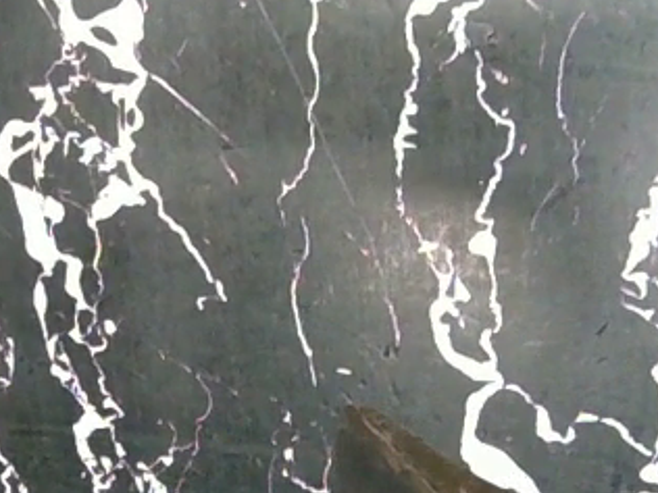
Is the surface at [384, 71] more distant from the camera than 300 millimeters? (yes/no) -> no
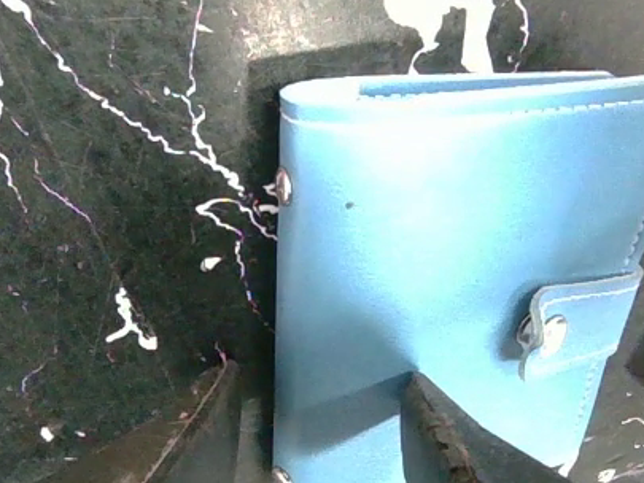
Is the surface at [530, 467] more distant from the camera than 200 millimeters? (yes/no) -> no
